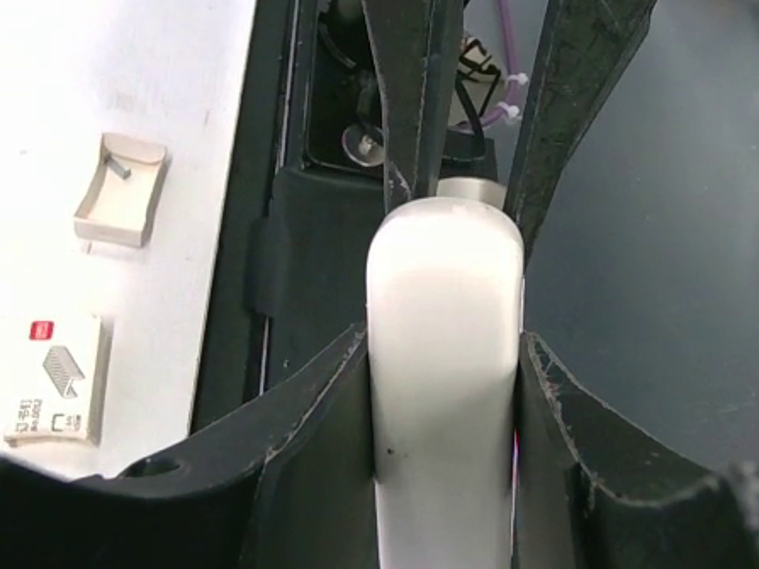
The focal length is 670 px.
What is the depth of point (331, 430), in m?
0.097
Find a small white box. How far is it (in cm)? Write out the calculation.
Pixel: (58, 379)
Endpoints: (51, 441), (64, 318)
Size in the image = sqrt((64 - 51)^2 + (441 - 318)^2) = 124 px
Actual size ≈ 5.1 cm
Depth = focal length * actual size / size in the image = 670 * 5.1 / 124 = 27.6 cm
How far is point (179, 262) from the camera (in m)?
0.329
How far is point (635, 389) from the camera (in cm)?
42.0
